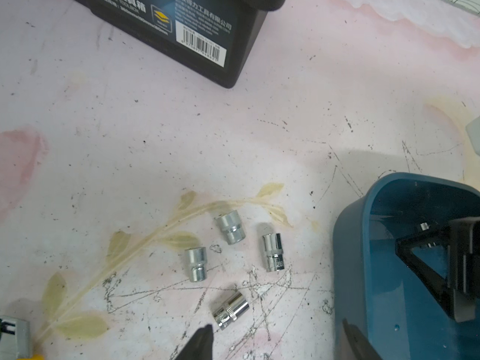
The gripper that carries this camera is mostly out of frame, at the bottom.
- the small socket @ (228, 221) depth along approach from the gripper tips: 11 centimeters
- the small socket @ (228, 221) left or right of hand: Left
